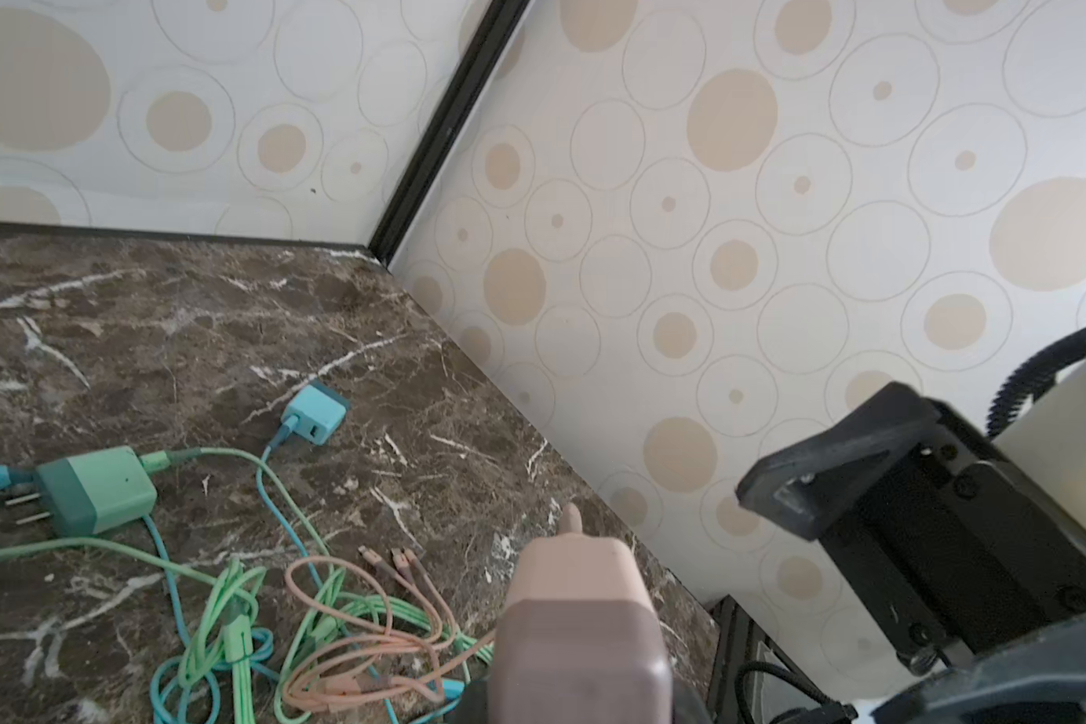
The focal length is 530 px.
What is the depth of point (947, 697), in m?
0.123
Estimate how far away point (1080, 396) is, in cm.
16.2
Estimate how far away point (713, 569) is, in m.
0.764
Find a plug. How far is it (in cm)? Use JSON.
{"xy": [97, 491], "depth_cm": 31.1}
